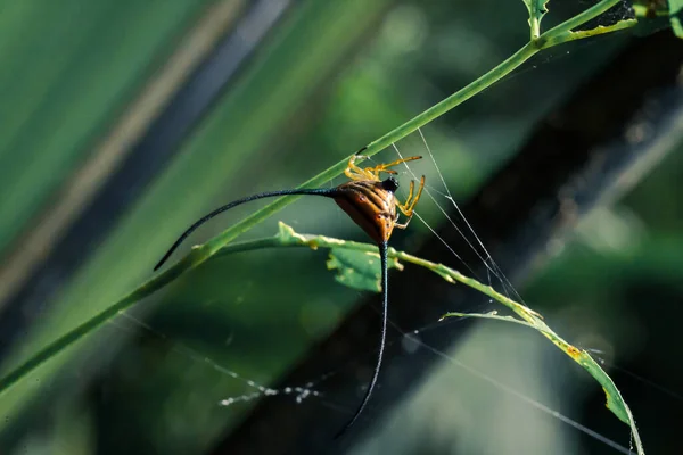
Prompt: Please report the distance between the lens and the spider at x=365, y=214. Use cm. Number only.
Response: 13

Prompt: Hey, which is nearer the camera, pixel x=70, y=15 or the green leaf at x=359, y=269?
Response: green leaf at x=359, y=269

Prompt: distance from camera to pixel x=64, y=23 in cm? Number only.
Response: 20

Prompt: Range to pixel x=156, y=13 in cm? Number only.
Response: 21

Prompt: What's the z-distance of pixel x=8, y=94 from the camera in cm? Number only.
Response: 20

